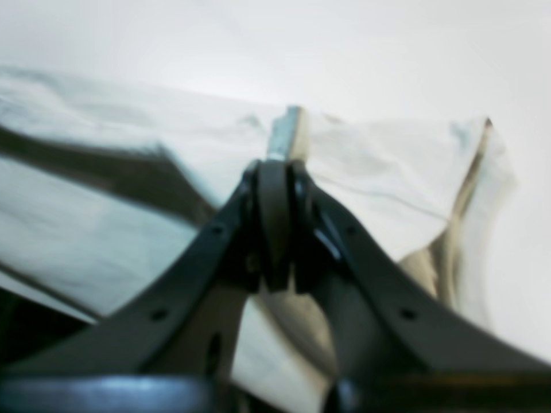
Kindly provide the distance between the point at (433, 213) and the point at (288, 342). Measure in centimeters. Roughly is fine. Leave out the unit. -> 13
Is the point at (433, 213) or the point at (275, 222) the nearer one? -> point at (275, 222)
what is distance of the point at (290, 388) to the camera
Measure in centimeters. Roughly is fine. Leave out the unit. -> 20
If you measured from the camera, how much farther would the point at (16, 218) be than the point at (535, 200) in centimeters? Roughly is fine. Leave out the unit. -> 5
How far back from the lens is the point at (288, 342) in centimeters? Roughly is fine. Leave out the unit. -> 21
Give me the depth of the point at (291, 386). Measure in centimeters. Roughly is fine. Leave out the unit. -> 20
